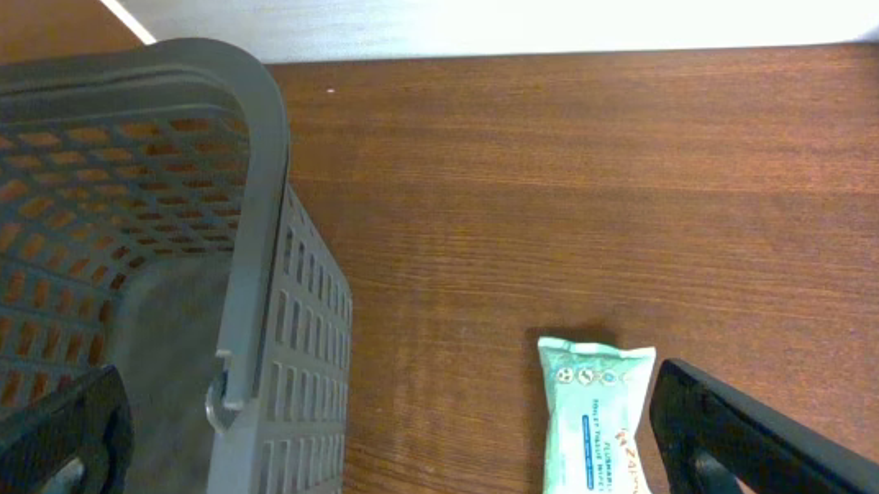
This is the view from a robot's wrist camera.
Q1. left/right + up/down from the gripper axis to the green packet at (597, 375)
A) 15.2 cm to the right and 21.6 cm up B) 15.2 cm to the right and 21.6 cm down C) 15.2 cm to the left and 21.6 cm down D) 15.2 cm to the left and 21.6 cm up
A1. B) 15.2 cm to the right and 21.6 cm down

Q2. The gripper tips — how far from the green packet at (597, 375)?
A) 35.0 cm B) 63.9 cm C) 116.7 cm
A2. A) 35.0 cm

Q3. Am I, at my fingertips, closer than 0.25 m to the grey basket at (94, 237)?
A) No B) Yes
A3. A) No

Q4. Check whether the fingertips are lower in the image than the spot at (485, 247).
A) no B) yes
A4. B) yes

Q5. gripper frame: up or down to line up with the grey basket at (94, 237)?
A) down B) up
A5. A) down

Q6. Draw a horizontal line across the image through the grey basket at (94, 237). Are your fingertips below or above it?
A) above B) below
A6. B) below

